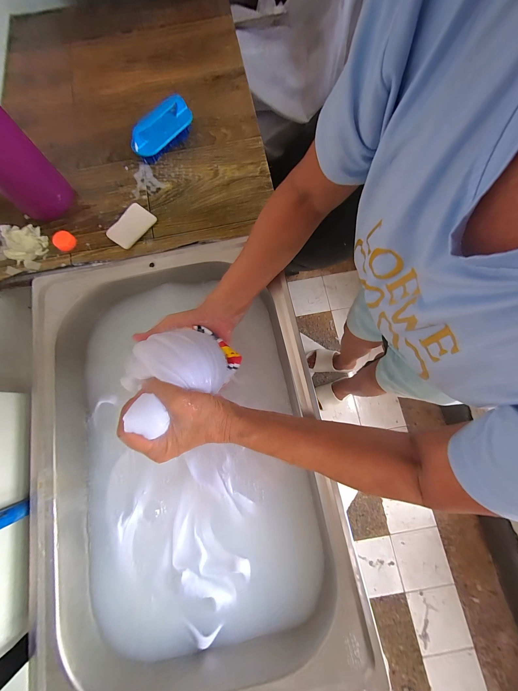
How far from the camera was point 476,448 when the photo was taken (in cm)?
18.7

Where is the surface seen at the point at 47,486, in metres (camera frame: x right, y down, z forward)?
(-0.284, 0.190, 0.332)

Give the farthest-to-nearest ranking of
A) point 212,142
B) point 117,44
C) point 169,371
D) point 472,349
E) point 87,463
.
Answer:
1. point 117,44
2. point 212,142
3. point 87,463
4. point 169,371
5. point 472,349

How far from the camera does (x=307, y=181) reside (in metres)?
0.309

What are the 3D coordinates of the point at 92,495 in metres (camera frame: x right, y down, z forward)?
(-0.254, 0.227, 0.375)

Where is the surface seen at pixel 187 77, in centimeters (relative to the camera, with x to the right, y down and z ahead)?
(-14.5, -54.0, 49.8)

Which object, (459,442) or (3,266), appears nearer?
(459,442)

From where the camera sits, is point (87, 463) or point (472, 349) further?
point (87, 463)

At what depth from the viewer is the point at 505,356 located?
0.164 meters

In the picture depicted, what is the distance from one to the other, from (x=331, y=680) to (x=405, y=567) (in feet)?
3.297

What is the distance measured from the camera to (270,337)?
0.427m

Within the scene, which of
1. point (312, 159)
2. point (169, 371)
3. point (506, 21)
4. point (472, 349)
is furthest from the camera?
point (312, 159)

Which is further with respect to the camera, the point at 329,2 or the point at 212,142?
the point at 329,2

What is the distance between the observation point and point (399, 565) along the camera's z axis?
99.4cm

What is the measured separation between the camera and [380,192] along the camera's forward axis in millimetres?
209

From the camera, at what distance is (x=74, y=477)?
37.2 cm

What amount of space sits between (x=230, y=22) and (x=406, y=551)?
1738 millimetres

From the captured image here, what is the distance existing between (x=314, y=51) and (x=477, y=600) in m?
2.029

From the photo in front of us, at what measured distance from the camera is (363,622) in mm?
284

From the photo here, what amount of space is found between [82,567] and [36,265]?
45.7 centimetres

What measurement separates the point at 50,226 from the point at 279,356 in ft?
1.481

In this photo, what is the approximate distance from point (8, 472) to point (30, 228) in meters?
0.380

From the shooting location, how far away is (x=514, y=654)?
2.856 ft
